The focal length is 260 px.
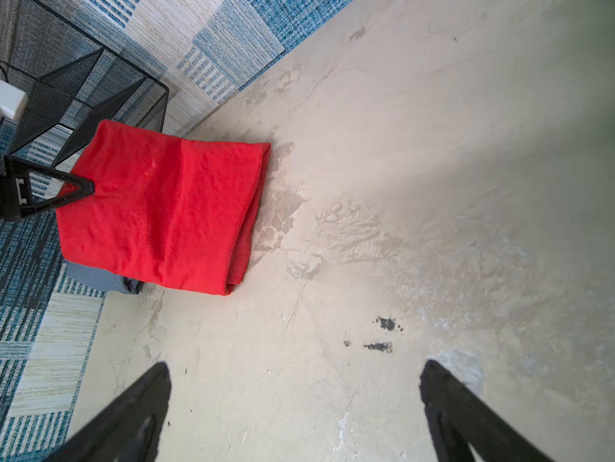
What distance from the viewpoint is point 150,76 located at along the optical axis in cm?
47.9

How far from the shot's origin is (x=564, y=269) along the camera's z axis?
160 millimetres

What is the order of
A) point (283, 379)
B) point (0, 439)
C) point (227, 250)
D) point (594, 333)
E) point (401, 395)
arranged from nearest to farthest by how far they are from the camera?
1. point (594, 333)
2. point (401, 395)
3. point (283, 379)
4. point (227, 250)
5. point (0, 439)

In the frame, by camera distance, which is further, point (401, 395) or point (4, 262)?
point (4, 262)

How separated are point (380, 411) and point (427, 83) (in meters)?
0.268

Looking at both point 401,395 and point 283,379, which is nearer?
point 401,395

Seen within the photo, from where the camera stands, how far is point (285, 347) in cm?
26.2

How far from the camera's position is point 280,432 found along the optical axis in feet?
0.784

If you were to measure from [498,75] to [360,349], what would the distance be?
23.3 cm

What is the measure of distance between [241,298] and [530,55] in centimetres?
34.5

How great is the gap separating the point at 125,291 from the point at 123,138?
0.271 m

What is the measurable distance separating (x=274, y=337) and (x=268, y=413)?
6.5 centimetres

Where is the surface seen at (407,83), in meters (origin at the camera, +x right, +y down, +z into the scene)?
(0.099, -0.138, 0.264)

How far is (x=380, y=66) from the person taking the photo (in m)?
0.293

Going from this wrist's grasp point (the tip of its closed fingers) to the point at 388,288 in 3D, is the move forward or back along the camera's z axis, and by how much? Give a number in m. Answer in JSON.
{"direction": "forward", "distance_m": 0.124}

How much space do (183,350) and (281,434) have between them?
205 millimetres

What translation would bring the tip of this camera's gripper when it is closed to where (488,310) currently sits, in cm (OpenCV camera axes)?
(12.4, -0.2, 8.1)

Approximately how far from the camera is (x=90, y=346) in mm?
658

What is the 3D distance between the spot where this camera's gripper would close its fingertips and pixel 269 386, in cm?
19.6

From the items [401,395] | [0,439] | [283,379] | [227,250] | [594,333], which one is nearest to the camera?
[594,333]

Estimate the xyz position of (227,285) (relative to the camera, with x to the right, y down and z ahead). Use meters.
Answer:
(-0.108, 0.067, 0.339)

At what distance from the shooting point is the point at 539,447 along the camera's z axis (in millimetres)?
146

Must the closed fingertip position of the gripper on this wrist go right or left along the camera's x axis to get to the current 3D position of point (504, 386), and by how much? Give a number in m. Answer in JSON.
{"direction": "right", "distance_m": 0.123}

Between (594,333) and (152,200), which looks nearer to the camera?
(594,333)

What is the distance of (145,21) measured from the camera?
0.422 metres

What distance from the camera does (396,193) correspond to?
23.8 centimetres

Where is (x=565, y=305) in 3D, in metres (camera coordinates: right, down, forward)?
(0.146, 0.040, 0.156)
